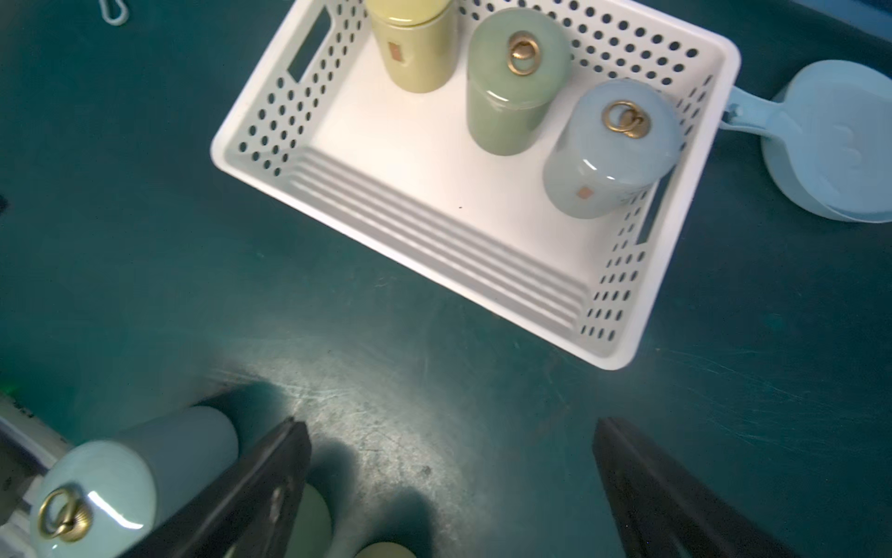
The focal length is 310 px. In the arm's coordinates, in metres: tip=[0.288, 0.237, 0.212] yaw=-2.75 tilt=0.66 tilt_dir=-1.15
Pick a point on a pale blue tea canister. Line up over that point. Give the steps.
Pale blue tea canister: at (618, 148)
Where the gripper would land: (456, 369)
Offset right in the picture ≈ 0.117 m
Offset up in the picture ≈ 0.154 m
Picture right, in the arm's axes = (cos(yaw), sin(yaw)) = (cos(-2.75), sin(-2.75)) = (-0.924, -0.382)
Picture up, in the arm's axes = (-sin(yaw), cos(yaw)) = (0.382, -0.924)
Move = offset right × picture right + offset up × picture up = 0.117 × (-0.924, -0.382) + 0.154 × (0.382, -0.924) = (-0.049, -0.187) m
New position = tip + move = (0.288, 0.237) + (-0.049, -0.187) = (0.239, 0.050) m
Distance to move = √((-0.049)² + (-0.187)²) = 0.193 m
Lined up already (within 0.02 m)? 0.193 ≥ 0.02, so no
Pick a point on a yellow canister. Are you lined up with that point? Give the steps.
Yellow canister: at (413, 26)
Where the gripper would land: (456, 369)
Offset right in the picture ≈ -0.035 m
Offset up in the picture ≈ 0.256 m
Picture right, in the arm's axes = (cos(yaw), sin(yaw)) = (cos(-2.75), sin(-2.75)) = (-0.924, -0.382)
Picture up, in the arm's axes = (-sin(yaw), cos(yaw)) = (0.382, -0.924)
Move = offset right × picture right + offset up × picture up = -0.035 × (-0.924, -0.382) + 0.256 × (0.382, -0.924) = (0.130, -0.223) m
New position = tip + move = (0.288, 0.237) + (0.130, -0.223) = (0.418, 0.014) m
Distance to move = √(0.130² + (-0.223)²) = 0.258 m
Lined up (within 0.02 m)? 0.258 ≥ 0.02, so no
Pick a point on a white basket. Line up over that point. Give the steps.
White basket: at (367, 154)
Where the gripper would land: (456, 369)
Offset right in the picture ≈ -0.092 m
Offset up in the picture ≈ 0.199 m
Picture right, in the arm's axes = (cos(yaw), sin(yaw)) = (cos(-2.75), sin(-2.75)) = (-0.924, -0.382)
Picture up, in the arm's axes = (-sin(yaw), cos(yaw)) = (0.382, -0.924)
Move = offset right × picture right + offset up × picture up = -0.092 × (-0.924, -0.382) + 0.199 × (0.382, -0.924) = (0.161, -0.149) m
New position = tip + move = (0.288, 0.237) + (0.161, -0.149) = (0.449, 0.088) m
Distance to move = √(0.161² + (-0.149)²) = 0.219 m
Lined up already (within 0.02 m)? 0.219 ≥ 0.02, so no
